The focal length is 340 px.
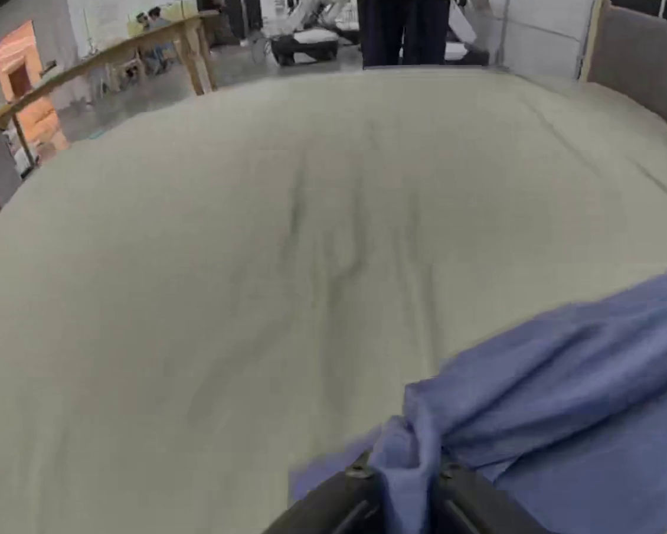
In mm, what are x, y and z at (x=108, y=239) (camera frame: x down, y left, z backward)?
(-39, 278, -360)

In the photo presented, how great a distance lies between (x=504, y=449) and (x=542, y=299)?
0.483ft

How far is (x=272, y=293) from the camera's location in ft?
0.828

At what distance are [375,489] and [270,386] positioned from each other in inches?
5.09

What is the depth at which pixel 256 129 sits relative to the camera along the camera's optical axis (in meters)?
0.544

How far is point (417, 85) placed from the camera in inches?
27.57

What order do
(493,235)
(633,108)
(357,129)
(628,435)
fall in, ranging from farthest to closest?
(633,108)
(357,129)
(493,235)
(628,435)

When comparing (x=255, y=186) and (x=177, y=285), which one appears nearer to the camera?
(x=177, y=285)

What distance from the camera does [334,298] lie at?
0.788 feet

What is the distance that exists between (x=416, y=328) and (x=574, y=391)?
11.3 centimetres

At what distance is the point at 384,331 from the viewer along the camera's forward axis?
214 mm

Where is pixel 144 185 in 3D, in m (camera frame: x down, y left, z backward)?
(-0.124, 0.286, -0.453)

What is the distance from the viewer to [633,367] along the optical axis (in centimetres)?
11.0

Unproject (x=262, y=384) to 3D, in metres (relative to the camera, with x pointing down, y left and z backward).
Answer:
(0.071, 0.045, -0.197)

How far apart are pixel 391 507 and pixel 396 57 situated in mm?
1424

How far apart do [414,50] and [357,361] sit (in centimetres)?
131.9

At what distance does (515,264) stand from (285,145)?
1.172 ft

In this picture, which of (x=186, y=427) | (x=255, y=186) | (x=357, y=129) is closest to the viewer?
(x=186, y=427)

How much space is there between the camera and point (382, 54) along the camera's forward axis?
45.39 inches

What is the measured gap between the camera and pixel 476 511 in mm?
58

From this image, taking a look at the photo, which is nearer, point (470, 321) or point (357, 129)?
point (470, 321)

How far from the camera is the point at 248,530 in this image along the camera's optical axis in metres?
0.135

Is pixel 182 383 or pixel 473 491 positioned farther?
pixel 182 383
